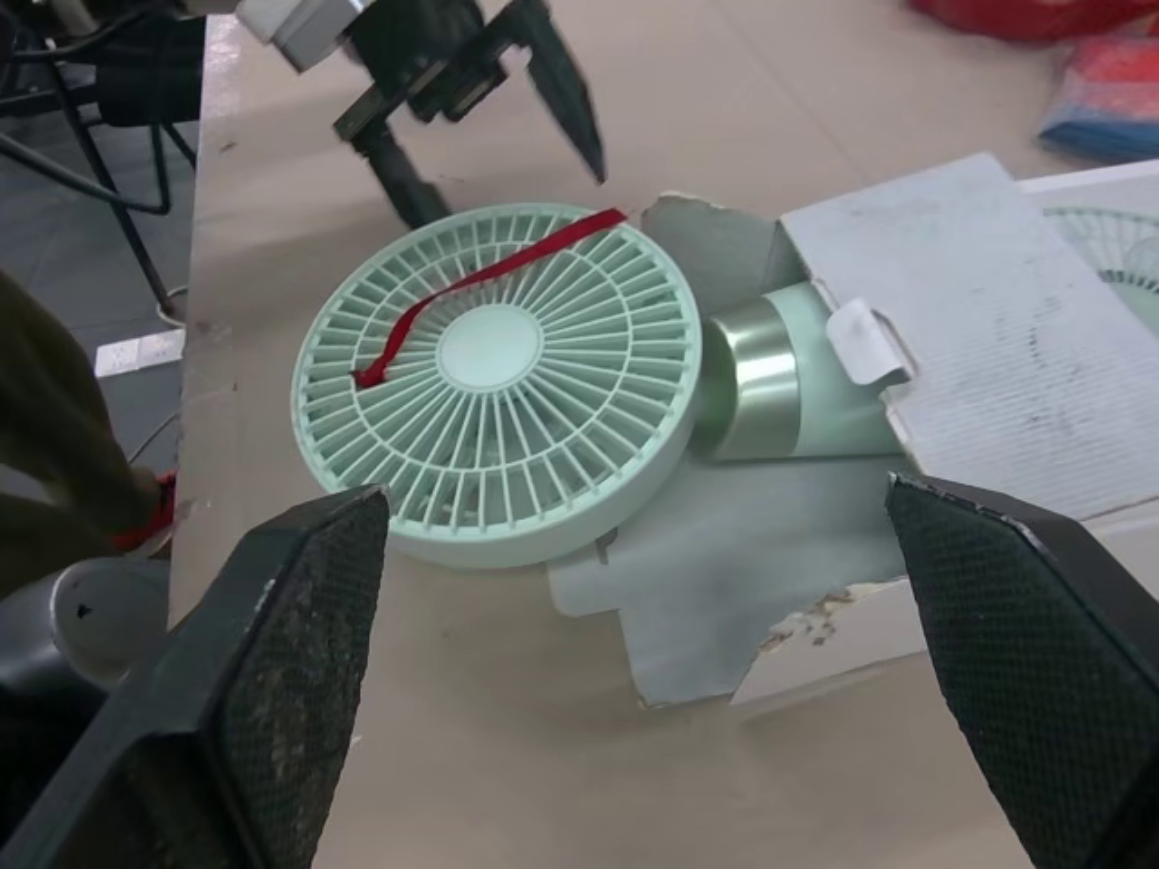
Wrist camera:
[INFO] the fan at pixel (526, 424) breadth: 13.0 cm
[INFO] the fan at pixel (526, 424) depth estimate: 21.2 cm
